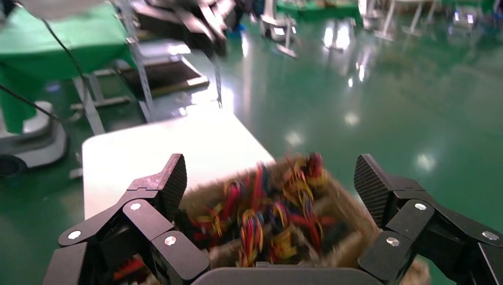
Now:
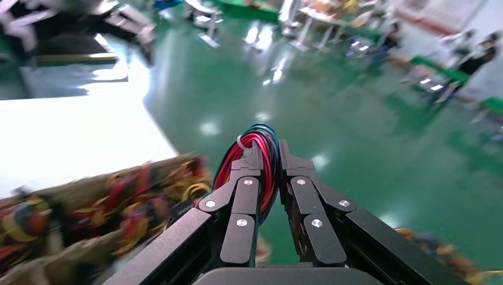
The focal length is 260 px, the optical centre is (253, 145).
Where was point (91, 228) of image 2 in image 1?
[213, 238]
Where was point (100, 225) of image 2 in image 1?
[220, 234]
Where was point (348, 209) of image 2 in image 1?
on the gripper
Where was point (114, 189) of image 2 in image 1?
[231, 196]
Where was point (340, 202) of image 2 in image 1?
on the gripper
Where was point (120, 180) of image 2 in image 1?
[235, 187]
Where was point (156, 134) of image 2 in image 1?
[253, 143]
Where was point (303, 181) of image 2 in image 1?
on the gripper
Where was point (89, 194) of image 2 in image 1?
[206, 202]
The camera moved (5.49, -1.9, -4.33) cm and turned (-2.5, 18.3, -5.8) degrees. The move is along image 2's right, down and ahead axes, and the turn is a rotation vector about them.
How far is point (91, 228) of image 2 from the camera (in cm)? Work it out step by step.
Match in image 1: (213, 238)
Lens distortion: small
Without the rotation = (213, 238) rotated by (2.5, -18.3, 5.8) degrees = (112, 226)
Disparity in x = 112 − 91 = 21 px
Pixels from centre = 112 − 253 = -141 px
Depth = (focal length × move right − pixels from centre × move ahead) ÷ disparity = (260 × 5.49 − (-141) × (-4.33)) ÷ 21 = (1427.4 − 610.53) ÷ 21 = 816.87 ÷ 21 = 38.9 cm
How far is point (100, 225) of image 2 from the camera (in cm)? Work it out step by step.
Match in image 1: (220, 234)
Lens distortion: small
Without the rotation = (220, 234) rotated by (2.5, -18.3, 5.8) degrees = (121, 221)
Disparity in x = 121 − 100 = 21 px
Pixels from centre = 121 − 253 = -132 px
Depth = (focal length × move right − pixels from centre × move ahead) ÷ disparity = (260 × 5.49 − (-132) × (-4.33)) ÷ 21 = (1427.4 − 571.56) ÷ 21 = 855.84 ÷ 21 = 40.8 cm
